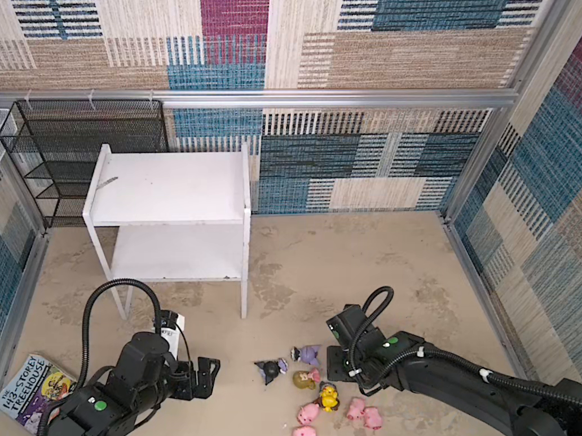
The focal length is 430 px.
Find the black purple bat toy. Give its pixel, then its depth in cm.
(269, 369), 91.7 cm
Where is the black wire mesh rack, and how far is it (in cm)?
(55, 151), 109.7 cm
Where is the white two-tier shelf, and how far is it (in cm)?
(199, 219), 76.5 cm
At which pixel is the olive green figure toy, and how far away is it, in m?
(301, 378), 0.894 m
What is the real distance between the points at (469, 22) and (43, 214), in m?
1.143
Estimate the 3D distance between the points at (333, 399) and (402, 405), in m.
0.156
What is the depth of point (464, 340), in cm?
98.6
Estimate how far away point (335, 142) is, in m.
1.096
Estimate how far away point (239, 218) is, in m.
0.761
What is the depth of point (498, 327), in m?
1.058
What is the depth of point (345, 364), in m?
0.781
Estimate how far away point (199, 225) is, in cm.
76.9
